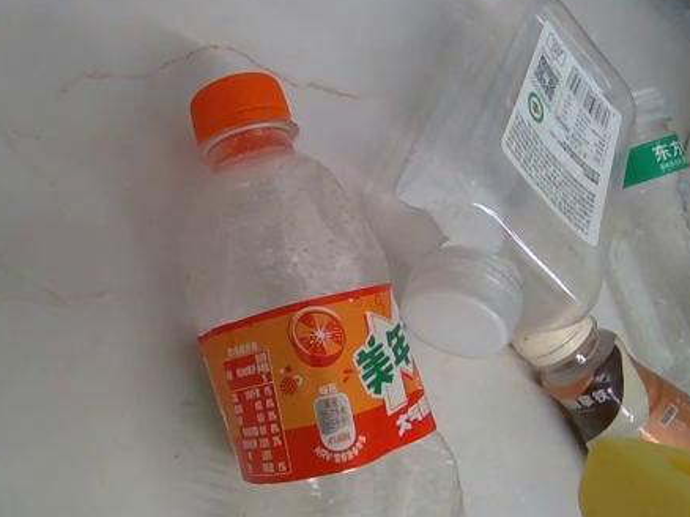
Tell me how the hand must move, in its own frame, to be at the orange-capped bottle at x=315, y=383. Right 0.011 m, then down 0.024 m, then forward 0.050 m
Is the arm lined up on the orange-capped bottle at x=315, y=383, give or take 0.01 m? No
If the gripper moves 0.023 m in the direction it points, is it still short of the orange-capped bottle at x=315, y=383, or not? Yes
